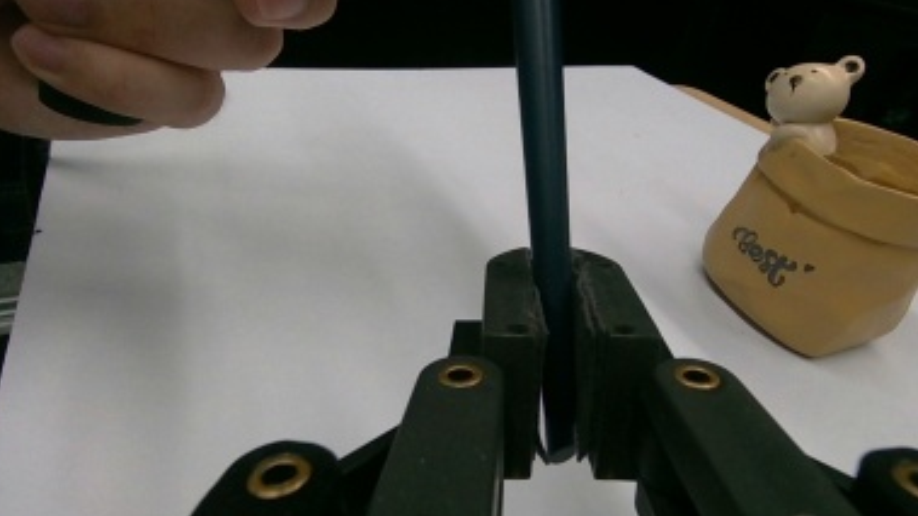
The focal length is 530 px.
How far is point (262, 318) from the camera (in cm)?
19.4
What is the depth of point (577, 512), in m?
0.149
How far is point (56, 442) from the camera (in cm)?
14.5
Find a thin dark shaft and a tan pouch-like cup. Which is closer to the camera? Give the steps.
Thin dark shaft: pixel (543, 42), depth ≈ 7.8 cm
Tan pouch-like cup: pixel (836, 228), depth ≈ 18.9 cm
Depths: 7.8 < 18.9
Closer: thin dark shaft
